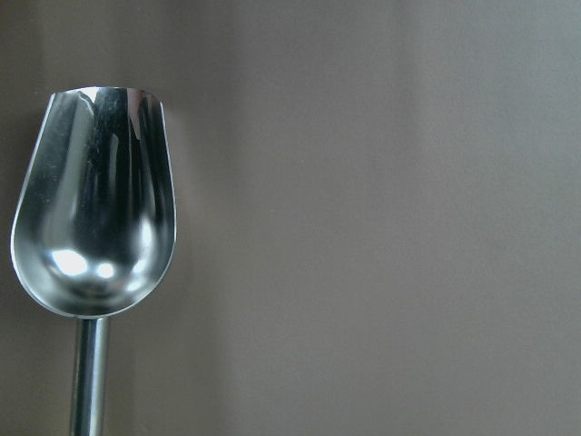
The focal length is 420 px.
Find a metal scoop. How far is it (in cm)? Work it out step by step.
Position in the image: (93, 229)
Opposite edges: (12, 238), (161, 277)
Apparent span = sqrt((161 - 12)**2 + (277 - 238)**2) = 154 px
Real span ~ 9.2 cm
Distance = focal length * real span / apparent span = 420 * 9.2 / 154 = 25.1 cm
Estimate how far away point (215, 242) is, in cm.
29.8
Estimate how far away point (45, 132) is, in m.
0.263
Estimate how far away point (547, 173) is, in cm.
30.1
